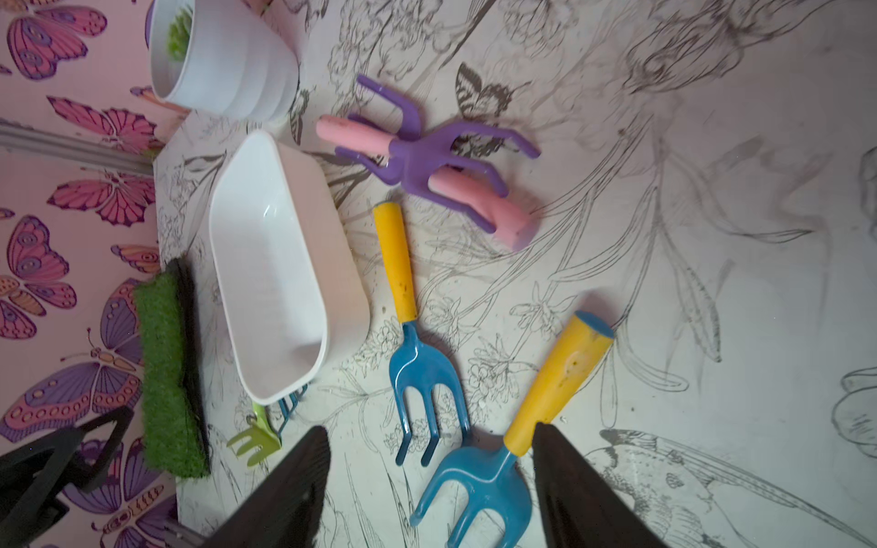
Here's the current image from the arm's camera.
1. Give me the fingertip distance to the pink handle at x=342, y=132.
I'd put it at 10.5 in.
